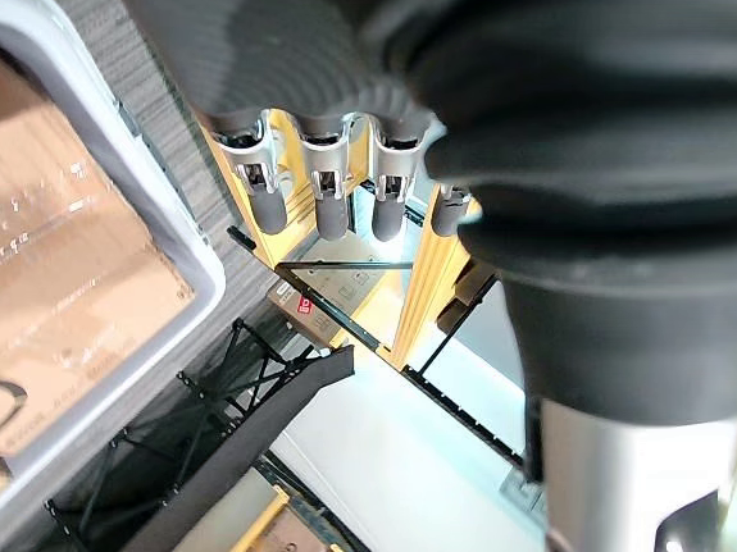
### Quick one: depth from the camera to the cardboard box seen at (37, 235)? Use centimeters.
Around 28.4 centimeters

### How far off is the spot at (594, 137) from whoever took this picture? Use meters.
Around 0.047 meters

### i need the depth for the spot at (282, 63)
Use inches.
Around 2.9 inches

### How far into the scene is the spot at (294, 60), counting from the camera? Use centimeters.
Around 7.2 centimeters

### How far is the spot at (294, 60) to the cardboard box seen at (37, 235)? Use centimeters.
Around 31.2 centimeters

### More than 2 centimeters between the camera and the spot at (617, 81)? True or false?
True

